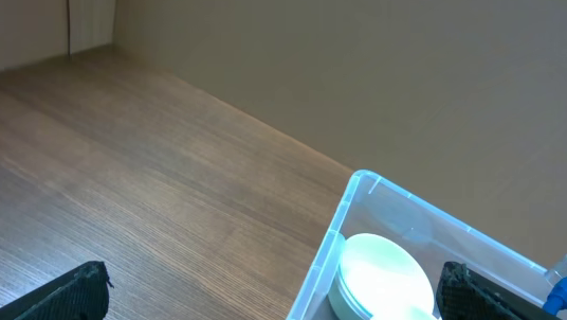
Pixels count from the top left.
[request] For this image, is the camera closer to the surface at 544,23 or not, when compared with the surface at 420,99? Write 1 for yes and 0 for no.
[reply] 1
[request] Distance from camera: which is greater, the surface at 278,284 or the surface at 516,108?
[reply] surface at 516,108
[request] The surface at 516,108 from the surface at 69,225, distance in cm? Digits only.
[reply] 63.9
[request] what's the real distance the surface at 317,243 to the surface at 420,99
[cm] Digits only.
[reply] 29.3
[request] If I drew a straight line from the surface at 544,23 to the surface at 165,316, how long would it be in cm? Digits only.
[reply] 60.1
[request] distance camera the surface at 317,243
[cm] Digits only.
[reply] 50.0
[request] For this image, is the surface at 69,225 less than 55 cm away from the camera? Write 1 for yes and 0 for no.
[reply] 1
[request] Checking: how far is the surface at 165,316 from my camera right now in cm? Digits only.
[reply] 35.0
